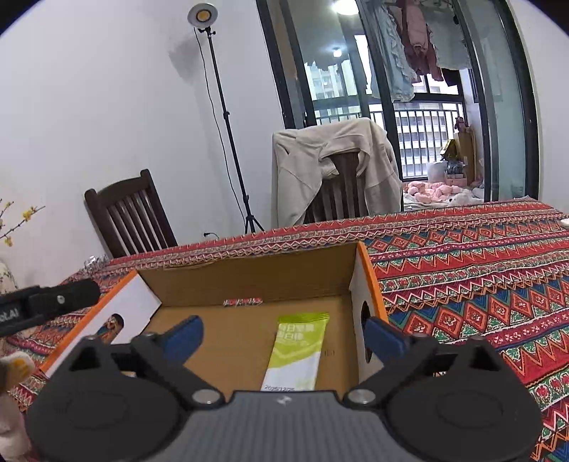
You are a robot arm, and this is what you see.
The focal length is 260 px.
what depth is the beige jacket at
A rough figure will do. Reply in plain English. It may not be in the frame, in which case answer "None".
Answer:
I'd say 102 centimeters.
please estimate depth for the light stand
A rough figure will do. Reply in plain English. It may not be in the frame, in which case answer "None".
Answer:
The light stand sits about 146 centimeters away.
